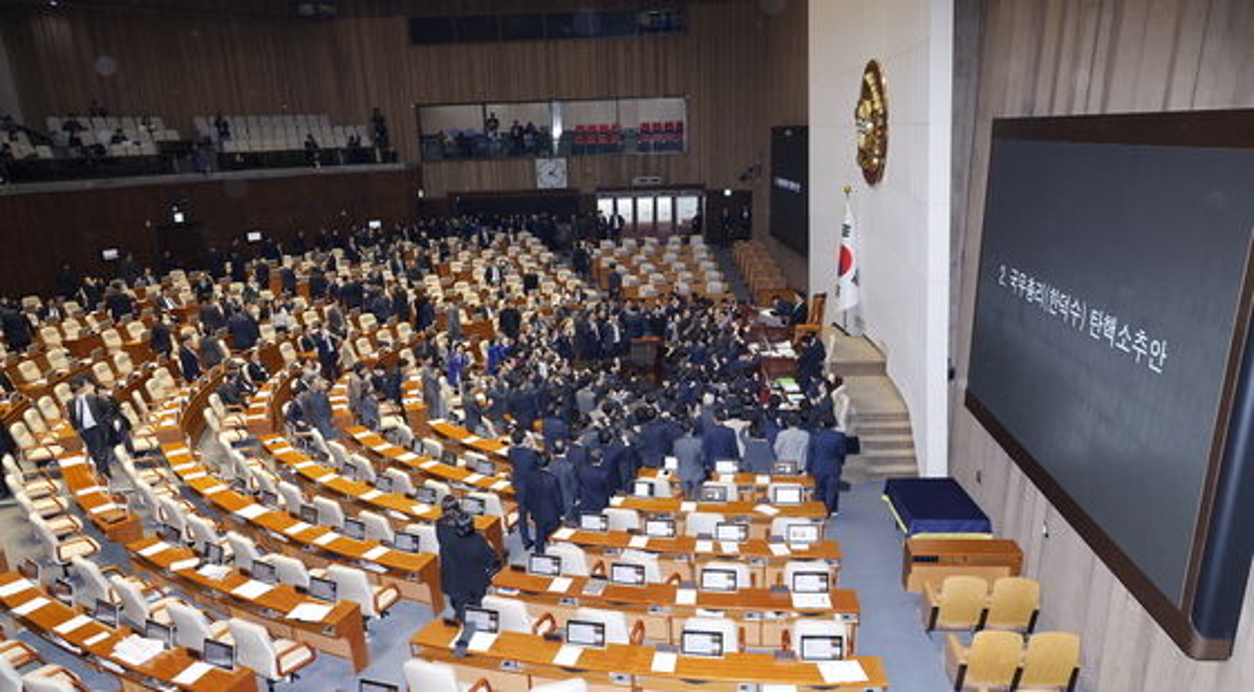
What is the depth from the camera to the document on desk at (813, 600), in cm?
805.1
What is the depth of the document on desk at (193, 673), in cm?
738.1
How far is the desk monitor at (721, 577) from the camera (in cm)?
837.5
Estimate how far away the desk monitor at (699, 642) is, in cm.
713.7
